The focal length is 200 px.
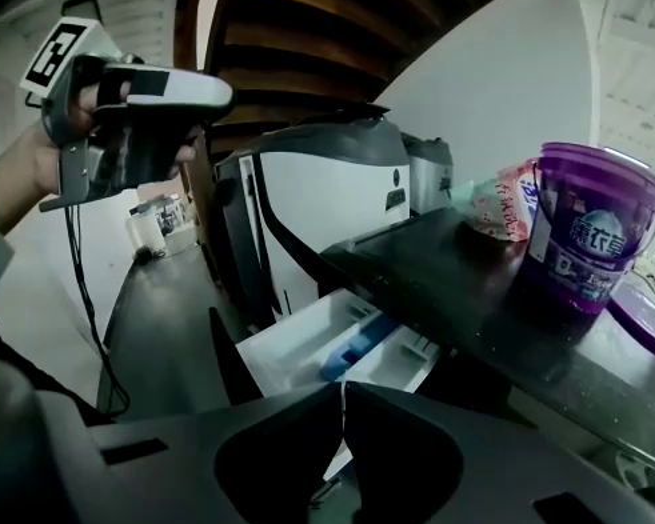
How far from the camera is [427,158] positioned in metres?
0.912

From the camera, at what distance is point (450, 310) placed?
0.159m

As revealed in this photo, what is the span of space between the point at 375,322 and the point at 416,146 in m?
1.035

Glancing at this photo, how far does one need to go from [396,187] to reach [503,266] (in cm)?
43.8

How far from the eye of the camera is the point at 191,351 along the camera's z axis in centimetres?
121.7

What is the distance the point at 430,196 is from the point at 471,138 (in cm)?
60.4

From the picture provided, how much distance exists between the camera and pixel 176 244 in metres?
3.375

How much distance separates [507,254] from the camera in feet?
0.840

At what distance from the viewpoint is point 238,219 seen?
697 millimetres

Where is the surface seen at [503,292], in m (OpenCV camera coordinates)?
(0.191, 0.029, 0.171)

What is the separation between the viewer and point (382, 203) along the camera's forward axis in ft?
1.779

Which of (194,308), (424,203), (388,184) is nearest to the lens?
(388,184)

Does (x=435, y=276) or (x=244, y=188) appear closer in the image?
(x=435, y=276)

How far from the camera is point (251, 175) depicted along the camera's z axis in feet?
1.845

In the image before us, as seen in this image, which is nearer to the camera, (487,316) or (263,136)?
(487,316)

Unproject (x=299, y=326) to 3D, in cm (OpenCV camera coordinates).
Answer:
(-3.7, 8.1, 24.8)

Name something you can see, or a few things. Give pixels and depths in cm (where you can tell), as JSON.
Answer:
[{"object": "purple tub", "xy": [588, 231]}, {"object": "bag", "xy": [500, 203], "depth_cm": 28.7}]

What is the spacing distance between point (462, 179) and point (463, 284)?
1.414 m
